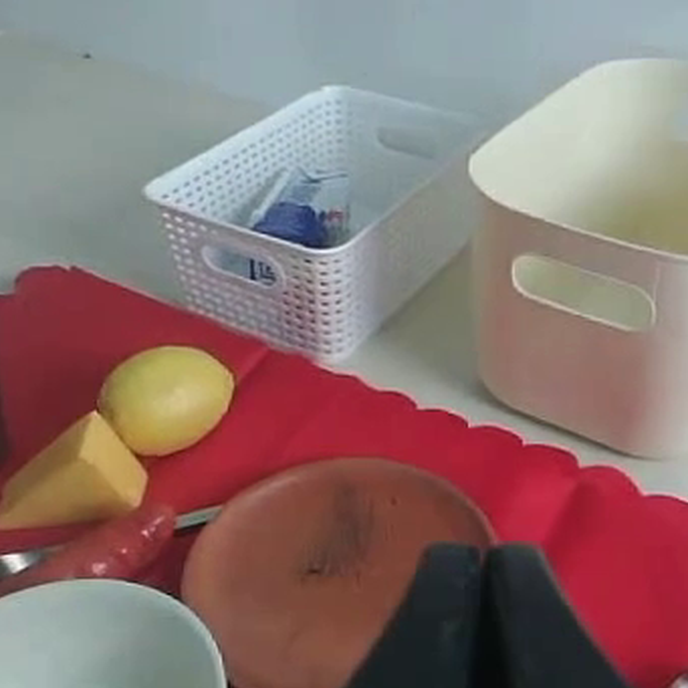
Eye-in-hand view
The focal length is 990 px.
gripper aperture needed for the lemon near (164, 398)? about 6.5 centimeters
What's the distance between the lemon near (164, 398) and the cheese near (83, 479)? about 5.7 centimeters
